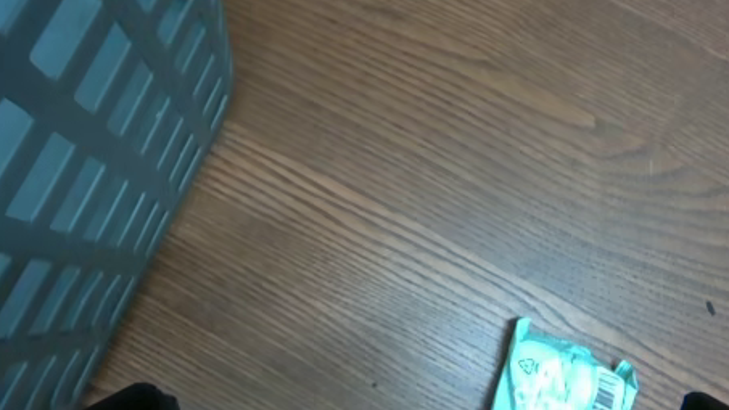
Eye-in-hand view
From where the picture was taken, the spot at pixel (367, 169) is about 33.3 centimeters away.
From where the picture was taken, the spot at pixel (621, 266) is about 31.9 centimeters away.
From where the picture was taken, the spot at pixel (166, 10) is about 19.2 centimeters away.
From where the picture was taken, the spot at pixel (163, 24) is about 19.3 centimeters away.
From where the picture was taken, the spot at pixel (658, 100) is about 34.7 centimeters away.
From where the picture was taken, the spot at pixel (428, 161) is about 33.4 centimeters away.
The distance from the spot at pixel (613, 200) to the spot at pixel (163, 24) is 27.7 centimeters.
